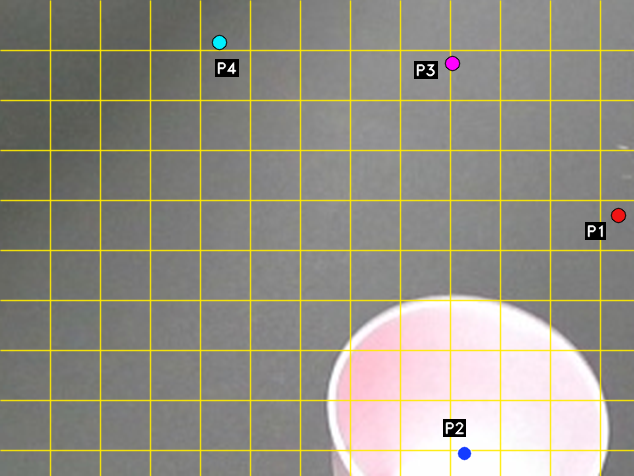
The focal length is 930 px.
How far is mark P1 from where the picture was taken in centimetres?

~41.5 cm

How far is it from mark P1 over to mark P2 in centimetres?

~16.2 cm

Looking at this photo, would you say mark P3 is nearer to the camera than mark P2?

no

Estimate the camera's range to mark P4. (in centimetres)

~48.1 cm

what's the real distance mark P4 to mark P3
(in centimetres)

~11.8 cm

